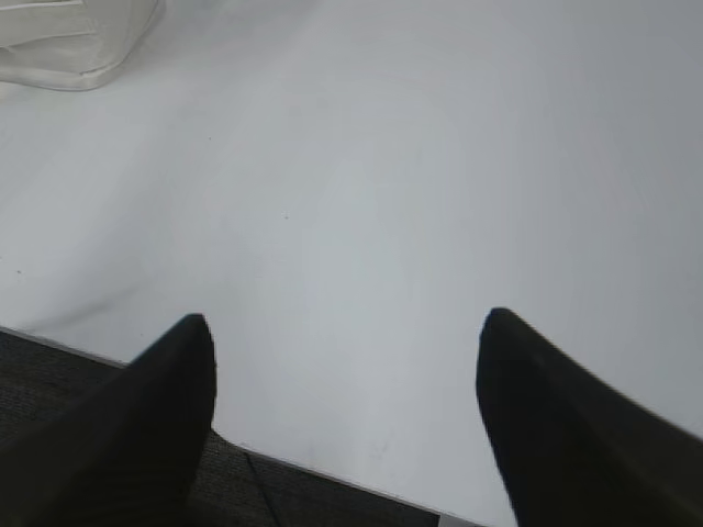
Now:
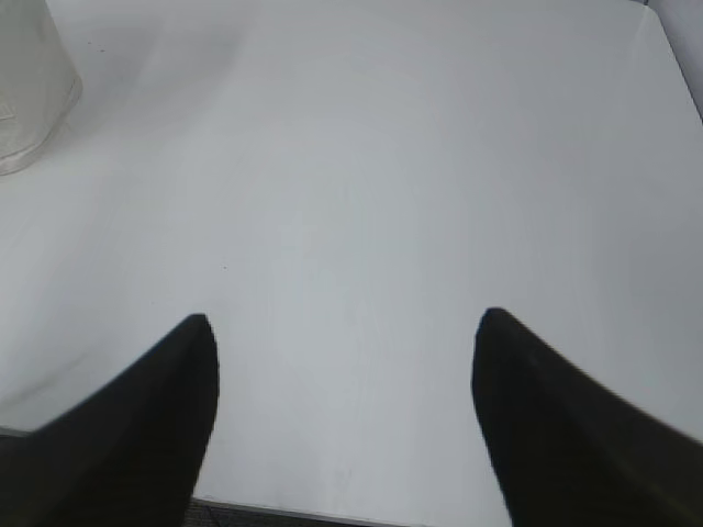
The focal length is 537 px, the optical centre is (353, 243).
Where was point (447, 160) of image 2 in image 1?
[535, 134]
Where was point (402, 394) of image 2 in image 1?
[450, 377]
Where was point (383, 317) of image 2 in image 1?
[441, 294]
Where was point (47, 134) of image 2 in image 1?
[127, 54]
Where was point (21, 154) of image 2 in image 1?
[99, 72]
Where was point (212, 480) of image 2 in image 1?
[249, 428]
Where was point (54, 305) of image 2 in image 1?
[117, 230]
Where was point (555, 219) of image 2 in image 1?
[646, 214]
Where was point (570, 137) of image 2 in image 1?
[678, 125]
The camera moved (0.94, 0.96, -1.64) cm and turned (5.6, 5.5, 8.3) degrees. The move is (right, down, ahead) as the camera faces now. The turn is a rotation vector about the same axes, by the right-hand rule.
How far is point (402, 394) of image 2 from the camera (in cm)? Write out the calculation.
Same point in image 1: (450, 377)
Lens distortion: small
With the camera's turn undone = (450, 377) rotated by (-5.6, -5.5, -8.3) degrees = (422, 420)
Parallax in y = 420 - 394 = 26 px
Pixels from centre = 420 - 243 = 177 px
Depth = (focal length * move down - pixels from centre * move ahead) / parallax = (537 * 0.96 - 177 * (-1.64)) / 26 = (515.52 - (-290.28)) / 26 = 805.8 / 26 = 31.0 cm
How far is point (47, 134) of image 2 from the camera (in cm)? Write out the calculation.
Same point in image 1: (127, 54)
Lens distortion: small
With the camera's turn undone = (127, 54) rotated by (-5.6, -5.5, -8.3) degrees = (49, 142)
Parallax in y = 142 - 134 = 8 px, too small to triangulate
Depth ≈ 40.6 cm
